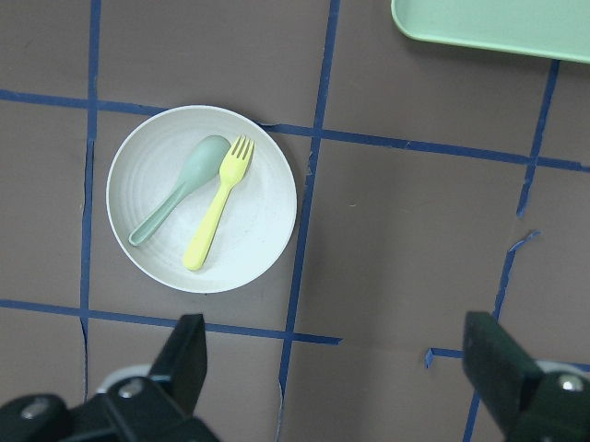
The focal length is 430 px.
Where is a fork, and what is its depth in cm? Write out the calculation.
Pixel: (217, 207)
Edge pixels: (187, 268), (247, 138)
Size in the image = sqrt((247 - 187)**2 + (268 - 138)**2) = 143 px
True size ~ 15.5 cm
Distance from the camera = focal length * true size / size in the image = 430 * 15.5 / 143 = 46.6 cm
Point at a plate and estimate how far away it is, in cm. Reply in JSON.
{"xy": [259, 216], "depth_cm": 47.4}
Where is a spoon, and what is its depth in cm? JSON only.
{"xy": [180, 189], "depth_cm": 45.5}
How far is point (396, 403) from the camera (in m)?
0.523
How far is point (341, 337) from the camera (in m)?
0.505
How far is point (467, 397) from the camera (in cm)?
52.3
